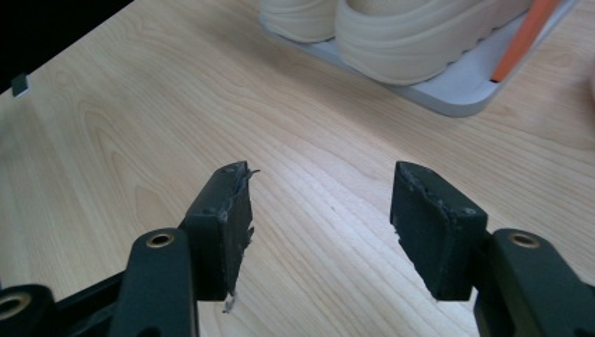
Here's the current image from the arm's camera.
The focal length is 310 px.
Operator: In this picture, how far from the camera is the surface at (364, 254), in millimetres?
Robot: 180
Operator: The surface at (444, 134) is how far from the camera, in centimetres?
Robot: 20.7
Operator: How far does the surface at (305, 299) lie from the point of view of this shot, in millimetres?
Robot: 176
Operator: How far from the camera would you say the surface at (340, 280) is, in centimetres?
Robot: 17.7
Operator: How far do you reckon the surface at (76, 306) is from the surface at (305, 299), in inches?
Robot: 5.3
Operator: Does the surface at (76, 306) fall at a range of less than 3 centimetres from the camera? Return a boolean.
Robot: false
